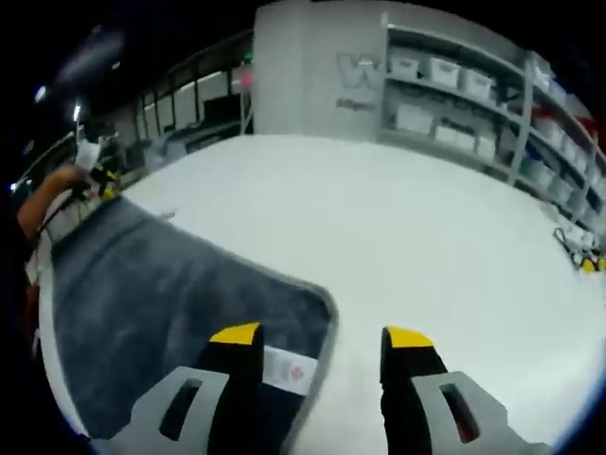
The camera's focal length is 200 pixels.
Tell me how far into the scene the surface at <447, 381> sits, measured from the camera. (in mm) 52 millimeters.
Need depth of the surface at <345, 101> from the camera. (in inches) 78.5 inches.
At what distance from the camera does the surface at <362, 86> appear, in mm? 1823 millimeters.
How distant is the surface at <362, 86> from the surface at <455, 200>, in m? 2.227 meters.
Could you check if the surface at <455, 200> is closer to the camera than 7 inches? No.
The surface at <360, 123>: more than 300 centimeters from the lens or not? No.
